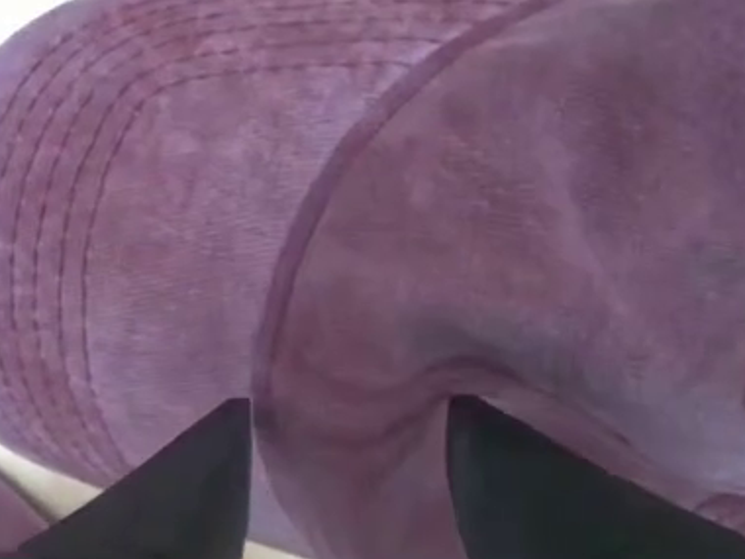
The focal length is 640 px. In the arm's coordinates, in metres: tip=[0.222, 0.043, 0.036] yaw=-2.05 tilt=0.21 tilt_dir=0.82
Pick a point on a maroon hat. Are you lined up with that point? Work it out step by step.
Maroon hat: pixel (555, 179)
Where the gripper would land: (365, 403)
Offset right in the image ≈ 0.030 m
Offset up in the image ≈ 0.040 m
Image right, in the arm's axes = (cos(yaw), sin(yaw)) = (cos(-2.05), sin(-2.05)) = (-0.461, -0.887)
Image up, in the arm's axes = (-sin(yaw), cos(yaw)) = (0.887, -0.461)
Move = offset right * image right + offset up * image up = 0.030 * (-0.461, -0.887) + 0.040 * (0.887, -0.461) = (0.022, -0.045) m
Target = tip + move = (0.222, 0.043) + (0.022, -0.045) = (0.244, -0.002) m
Distance to move = sqrt(0.022^2 + (-0.045)^2) = 0.050 m
Lined up (within 0.02 m)? 0.050 >= 0.02, so no
